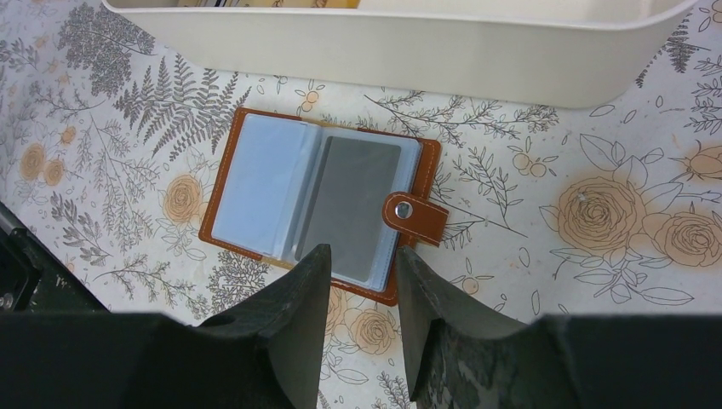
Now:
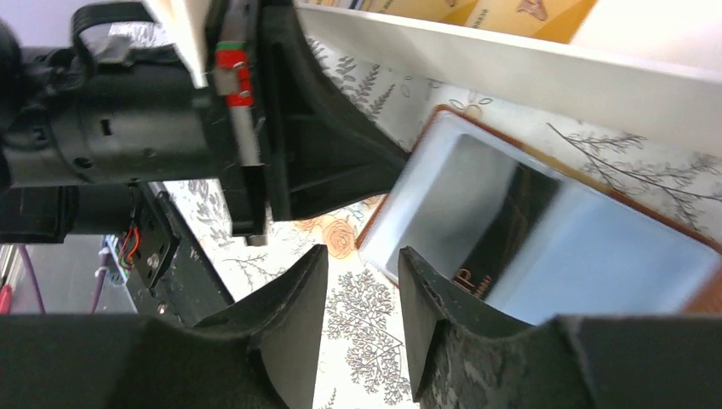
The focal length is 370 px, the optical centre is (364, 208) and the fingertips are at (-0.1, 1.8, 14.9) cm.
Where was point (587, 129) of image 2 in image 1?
[389, 93]
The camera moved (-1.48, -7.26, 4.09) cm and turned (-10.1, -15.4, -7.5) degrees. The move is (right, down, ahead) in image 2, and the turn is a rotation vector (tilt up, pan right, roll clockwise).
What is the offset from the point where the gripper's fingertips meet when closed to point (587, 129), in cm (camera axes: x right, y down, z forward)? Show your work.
In image 1: (389, 93)
Lens distortion: small
Corrected for the turn = (389, 93) rotated by (10.1, 15.4, 7.5) degrees = (522, 18)
Parallax in y = 18 - 129 = -111 px
Pixels from centre = 18 - 208 = -190 px
Depth = (focal length * move down - pixels from centre * move ahead) / parallax = (370 * (-7.26) - (-190) * 4.09) / (-111) = (-2686.2 - (-777.1)) / (-111) = -1909.1 / (-111) = 17.2 cm
Right of the camera ≈ 10.5 cm
Down from the camera ≈ -3.8 cm
Offset = (right, down, depth) - fingertips = (10.5, -3.8, 17.2) - (-0.1, 1.8, 14.9) = (10.6, -5.6, 2.3) cm
Is that point where the fingertips would close? no
